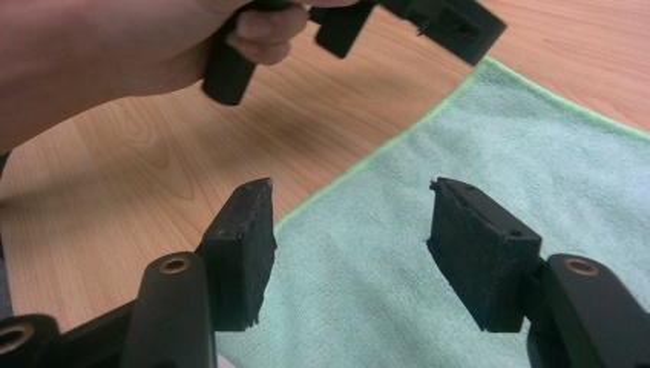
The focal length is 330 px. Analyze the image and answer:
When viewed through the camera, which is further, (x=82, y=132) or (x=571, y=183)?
(x=82, y=132)

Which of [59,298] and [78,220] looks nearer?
[59,298]

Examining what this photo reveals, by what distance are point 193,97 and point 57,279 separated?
0.530ft

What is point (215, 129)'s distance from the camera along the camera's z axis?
243 mm

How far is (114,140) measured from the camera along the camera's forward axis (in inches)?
9.83

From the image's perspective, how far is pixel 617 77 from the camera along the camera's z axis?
0.227 m

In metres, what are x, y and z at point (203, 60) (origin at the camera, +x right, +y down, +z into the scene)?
(-0.072, -0.074, 0.198)

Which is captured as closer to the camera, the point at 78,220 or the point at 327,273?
the point at 327,273

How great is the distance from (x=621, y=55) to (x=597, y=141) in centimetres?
10.4

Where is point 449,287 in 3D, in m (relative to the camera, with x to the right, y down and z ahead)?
(0.056, 0.046, 0.148)

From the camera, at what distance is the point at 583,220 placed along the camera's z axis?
0.161m

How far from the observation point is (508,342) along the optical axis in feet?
0.428

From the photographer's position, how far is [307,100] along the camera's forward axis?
0.829 ft

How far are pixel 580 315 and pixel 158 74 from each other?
20.0 cm

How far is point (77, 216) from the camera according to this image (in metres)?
0.203

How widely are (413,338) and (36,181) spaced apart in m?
0.262

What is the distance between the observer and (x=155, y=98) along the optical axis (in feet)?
0.920

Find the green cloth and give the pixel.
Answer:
(428, 223)
